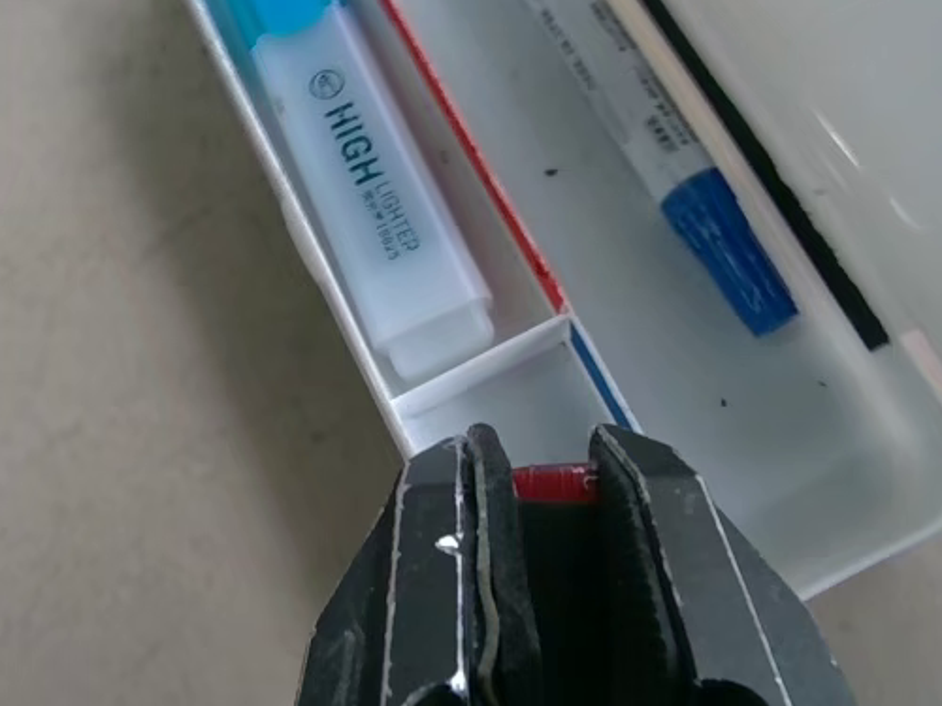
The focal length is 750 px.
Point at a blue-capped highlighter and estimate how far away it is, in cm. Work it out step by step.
Position in the image: (415, 283)
Endpoints: (295, 159), (399, 116)
Size in the image = √((399 − 295)² + (159 − 116)²) = 113 px
Physical size ≈ 2.2 cm
Distance from the camera = focal length × physical size / size in the image = 750 × 2.2 / 113 = 14.6 cm
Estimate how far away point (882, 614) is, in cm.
12.8
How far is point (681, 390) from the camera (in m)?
0.14
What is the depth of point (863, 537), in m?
0.13
